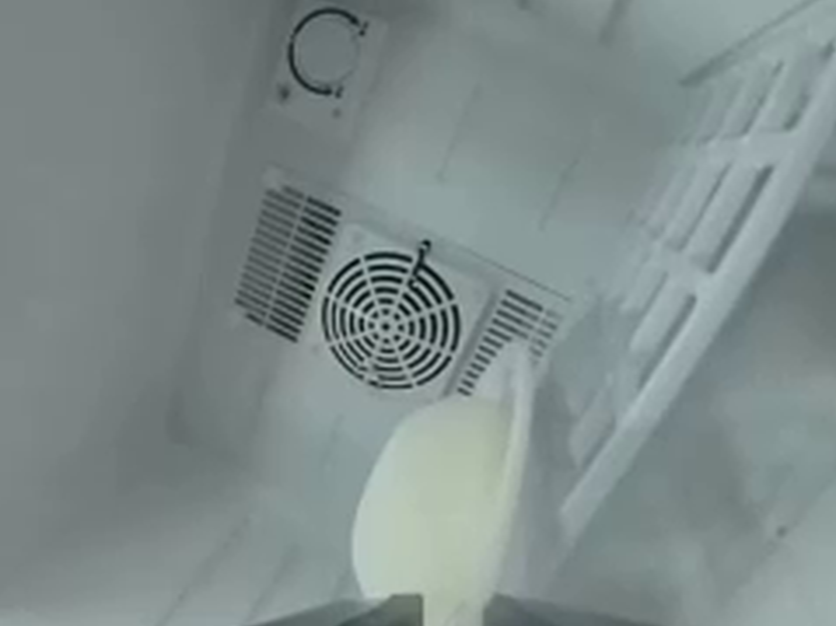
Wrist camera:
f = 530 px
Q1. With the gripper opened to 6 inches, will the round fan grille fit between the fingers? (yes/no)
A1. yes

